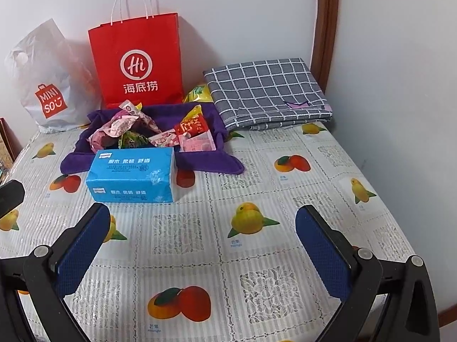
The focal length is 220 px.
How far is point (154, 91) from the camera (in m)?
0.571
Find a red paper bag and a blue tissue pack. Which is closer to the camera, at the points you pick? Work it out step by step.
Red paper bag: pixel (136, 54), depth ≈ 50.1 cm
Blue tissue pack: pixel (130, 174), depth ≈ 34.8 cm
Comparison: 34.8 < 50.1
Closer to the camera: blue tissue pack
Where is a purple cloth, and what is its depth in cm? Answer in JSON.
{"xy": [166, 116], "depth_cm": 58.9}
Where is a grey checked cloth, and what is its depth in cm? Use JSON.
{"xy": [267, 94], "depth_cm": 59.8}
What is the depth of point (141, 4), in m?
0.515
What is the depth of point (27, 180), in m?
0.408
